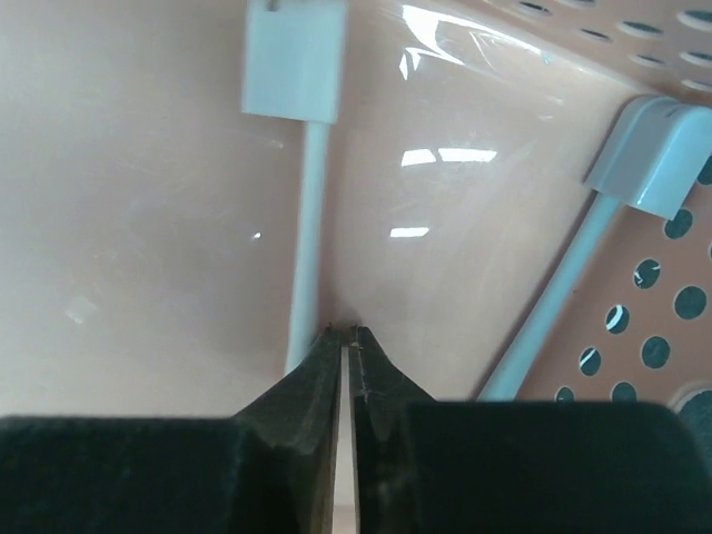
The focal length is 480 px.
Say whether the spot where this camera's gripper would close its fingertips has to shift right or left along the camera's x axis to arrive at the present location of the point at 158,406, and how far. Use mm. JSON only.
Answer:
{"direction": "left", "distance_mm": 55}

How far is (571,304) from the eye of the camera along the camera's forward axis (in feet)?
0.48

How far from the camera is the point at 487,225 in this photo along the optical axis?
13.8 centimetres

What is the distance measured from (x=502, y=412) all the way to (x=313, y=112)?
95 millimetres

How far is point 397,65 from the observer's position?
0.12m

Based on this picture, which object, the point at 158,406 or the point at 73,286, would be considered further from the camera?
the point at 158,406

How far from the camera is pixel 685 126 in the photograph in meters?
0.11

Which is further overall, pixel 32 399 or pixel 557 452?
pixel 32 399

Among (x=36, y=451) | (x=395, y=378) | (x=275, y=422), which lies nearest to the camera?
(x=36, y=451)

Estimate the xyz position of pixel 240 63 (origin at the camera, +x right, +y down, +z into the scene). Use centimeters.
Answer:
(-2.7, -4.8, 11.5)

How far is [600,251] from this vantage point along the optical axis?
0.466ft

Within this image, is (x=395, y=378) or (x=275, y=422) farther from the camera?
(x=395, y=378)

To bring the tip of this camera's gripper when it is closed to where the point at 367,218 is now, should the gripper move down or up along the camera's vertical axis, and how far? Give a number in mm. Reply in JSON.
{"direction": "up", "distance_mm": 33}

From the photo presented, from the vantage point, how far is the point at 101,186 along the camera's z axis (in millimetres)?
124

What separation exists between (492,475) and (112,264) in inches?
5.06

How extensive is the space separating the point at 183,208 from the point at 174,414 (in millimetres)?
72

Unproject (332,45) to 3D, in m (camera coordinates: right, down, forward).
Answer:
(-0.005, -0.050, 0.109)

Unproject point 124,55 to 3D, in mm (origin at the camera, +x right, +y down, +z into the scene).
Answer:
(-54, -49, 112)

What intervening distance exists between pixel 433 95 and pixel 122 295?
102 mm

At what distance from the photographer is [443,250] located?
141 millimetres

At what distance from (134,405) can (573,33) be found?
0.528 ft

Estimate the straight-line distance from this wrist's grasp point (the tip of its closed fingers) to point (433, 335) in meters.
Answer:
0.03

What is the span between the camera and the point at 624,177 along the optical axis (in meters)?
0.12

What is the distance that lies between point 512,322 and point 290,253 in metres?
0.07

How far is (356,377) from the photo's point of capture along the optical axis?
10.0 centimetres

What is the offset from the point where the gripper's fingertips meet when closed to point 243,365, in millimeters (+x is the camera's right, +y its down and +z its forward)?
(-26, 12, 2)

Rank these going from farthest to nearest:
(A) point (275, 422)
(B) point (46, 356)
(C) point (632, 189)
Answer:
(B) point (46, 356), (C) point (632, 189), (A) point (275, 422)
